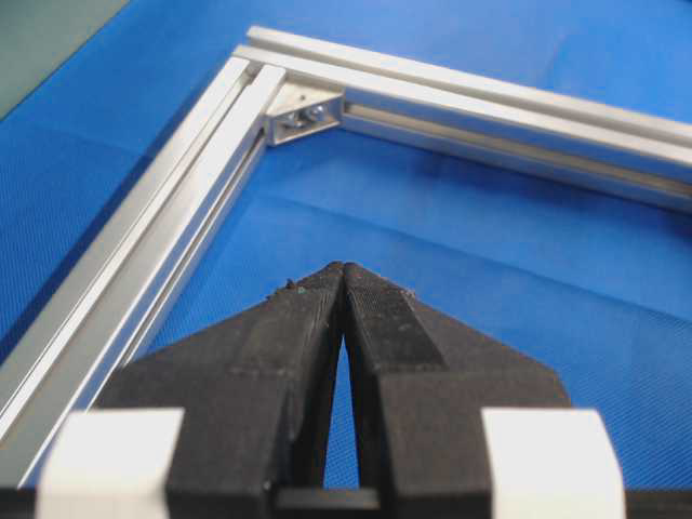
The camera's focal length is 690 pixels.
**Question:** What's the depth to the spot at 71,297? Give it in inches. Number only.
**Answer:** 9.4

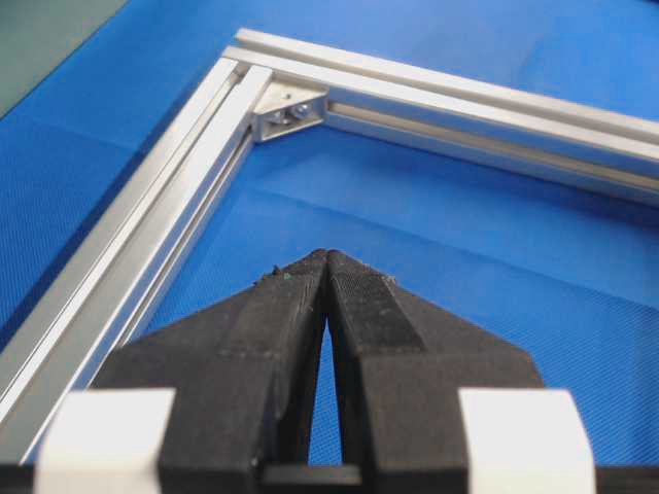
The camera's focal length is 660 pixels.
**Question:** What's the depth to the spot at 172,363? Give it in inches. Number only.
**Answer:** 2.9

